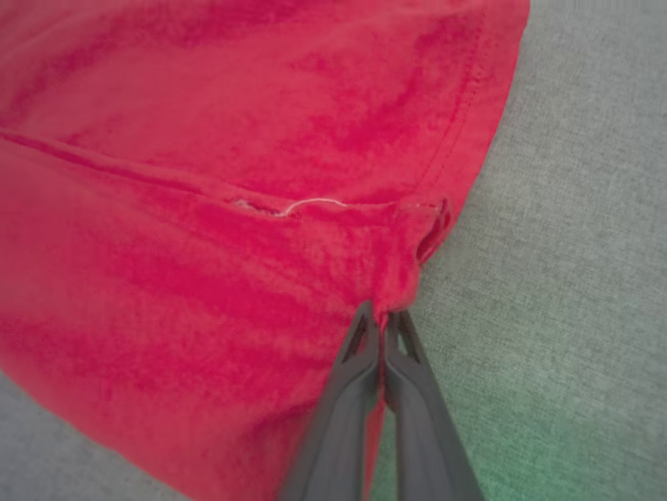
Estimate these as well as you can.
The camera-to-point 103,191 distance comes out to 147 mm.
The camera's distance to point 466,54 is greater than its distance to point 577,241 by 21 mm.
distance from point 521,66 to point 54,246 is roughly 214 mm
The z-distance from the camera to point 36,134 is 163 mm.
